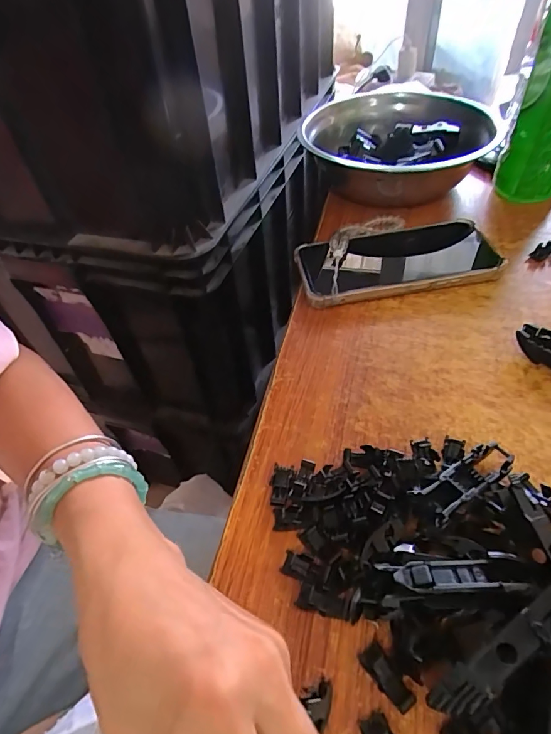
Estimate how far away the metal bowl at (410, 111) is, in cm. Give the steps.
Edges: (318, 169), (499, 121)
Physical span ~ 20.7 cm
Span in pixels = sqrt((499 - 318)**2 + (169 - 121)**2) = 187 px
Focal length ~ 430 px
Distance = focal length * physical span / span in pixels = 430 * 20.7 / 187 = 47.6 cm
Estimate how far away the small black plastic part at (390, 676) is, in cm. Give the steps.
Edges: (365, 647), (411, 708)
Physical span ~ 3.3 cm
Span in pixels = sqrt((411 - 365)**2 + (708 - 647)**2) = 76 px
Distance = focal length * physical span / span in pixels = 430 * 3.3 / 76 = 18.7 cm
